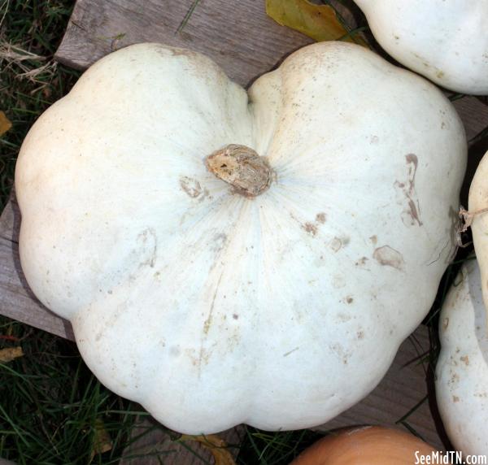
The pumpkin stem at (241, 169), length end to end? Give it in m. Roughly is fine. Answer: about 0.04 m
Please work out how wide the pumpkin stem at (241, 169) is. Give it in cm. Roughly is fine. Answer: about 3 cm
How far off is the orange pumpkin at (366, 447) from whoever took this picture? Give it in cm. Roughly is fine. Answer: about 88 cm
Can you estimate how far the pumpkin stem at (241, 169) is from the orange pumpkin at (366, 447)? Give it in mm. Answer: about 256 mm
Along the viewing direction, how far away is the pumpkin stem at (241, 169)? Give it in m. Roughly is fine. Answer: about 0.76 m
